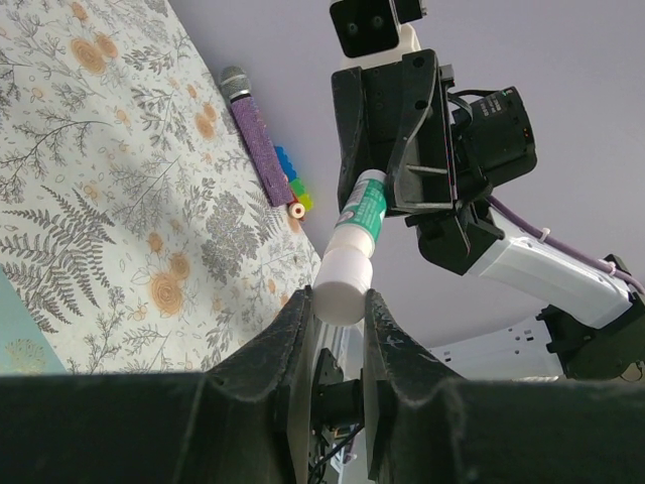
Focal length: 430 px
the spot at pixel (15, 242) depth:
33.4 centimetres
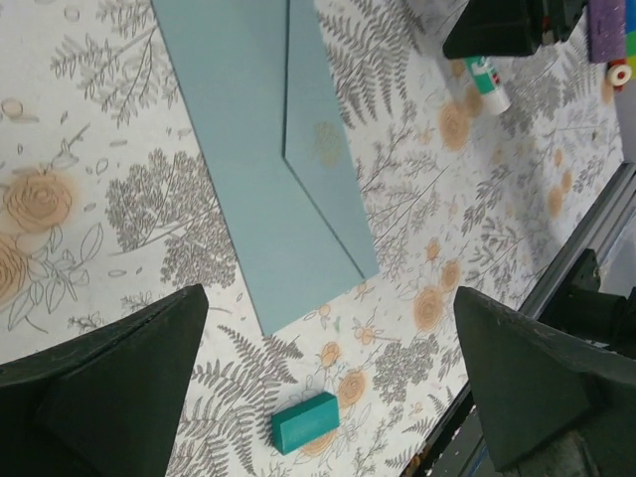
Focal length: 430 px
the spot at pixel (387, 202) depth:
35.0 centimetres
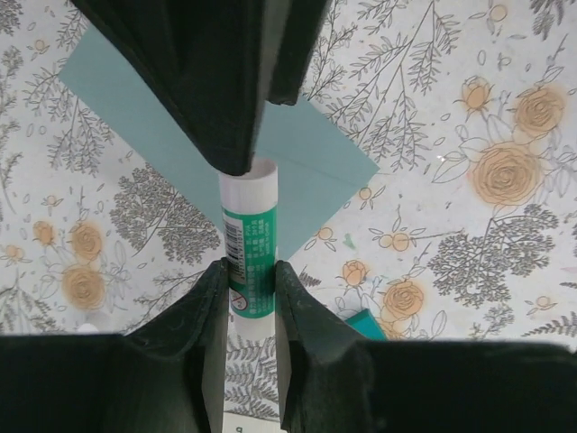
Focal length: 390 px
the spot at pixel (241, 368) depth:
30.8 centimetres
